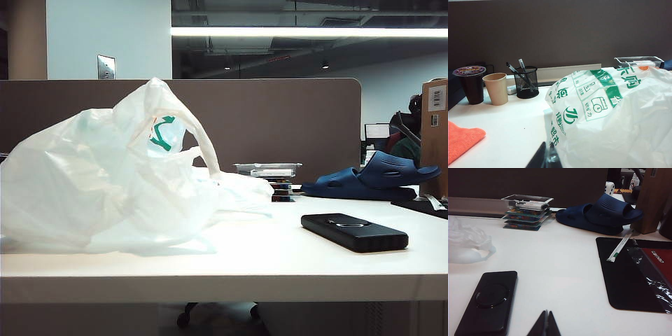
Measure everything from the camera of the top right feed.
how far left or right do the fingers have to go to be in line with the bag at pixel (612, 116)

71 mm to the right

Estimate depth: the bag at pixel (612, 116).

Approx. 200 mm

